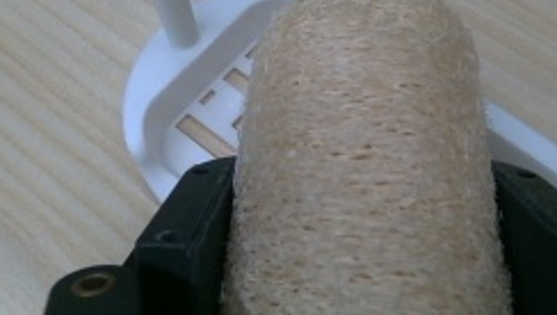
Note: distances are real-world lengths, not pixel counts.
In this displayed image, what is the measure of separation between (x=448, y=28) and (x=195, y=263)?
0.05m

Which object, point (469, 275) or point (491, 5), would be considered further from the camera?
point (491, 5)

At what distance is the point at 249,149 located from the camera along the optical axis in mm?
76

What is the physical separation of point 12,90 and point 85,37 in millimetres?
24

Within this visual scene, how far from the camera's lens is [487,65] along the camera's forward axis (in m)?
0.14

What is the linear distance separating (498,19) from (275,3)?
0.07 m

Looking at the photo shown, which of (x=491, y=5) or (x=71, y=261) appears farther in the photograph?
(x=491, y=5)

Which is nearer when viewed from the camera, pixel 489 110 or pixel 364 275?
pixel 364 275

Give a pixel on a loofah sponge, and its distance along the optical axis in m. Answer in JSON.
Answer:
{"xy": [366, 227], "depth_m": 0.059}

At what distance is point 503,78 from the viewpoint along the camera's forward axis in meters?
0.13

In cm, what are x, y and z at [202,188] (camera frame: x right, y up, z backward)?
(-1.3, -0.5, -8.4)

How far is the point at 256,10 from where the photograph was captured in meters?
0.13

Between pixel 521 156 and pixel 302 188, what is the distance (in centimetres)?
7.1

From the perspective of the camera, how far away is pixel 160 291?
2.66 inches

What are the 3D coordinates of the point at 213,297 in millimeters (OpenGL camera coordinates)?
(-9, -20, -72)

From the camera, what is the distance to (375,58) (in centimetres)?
6.7

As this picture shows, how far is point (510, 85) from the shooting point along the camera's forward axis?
133mm

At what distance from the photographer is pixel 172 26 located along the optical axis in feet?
0.38
